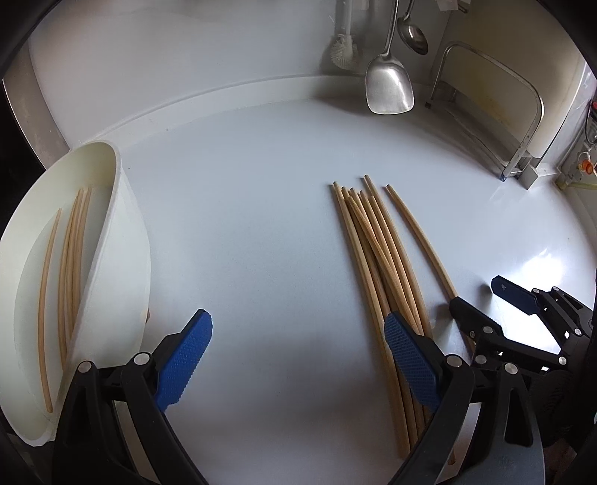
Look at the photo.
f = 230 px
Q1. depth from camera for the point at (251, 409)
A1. 4.6 inches

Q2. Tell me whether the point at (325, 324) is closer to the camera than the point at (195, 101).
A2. yes

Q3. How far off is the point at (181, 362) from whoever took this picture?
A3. 3.0 inches

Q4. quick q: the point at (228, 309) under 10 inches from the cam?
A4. yes

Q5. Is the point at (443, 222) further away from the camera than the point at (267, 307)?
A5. yes

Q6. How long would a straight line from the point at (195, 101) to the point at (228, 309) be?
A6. 11.7 inches

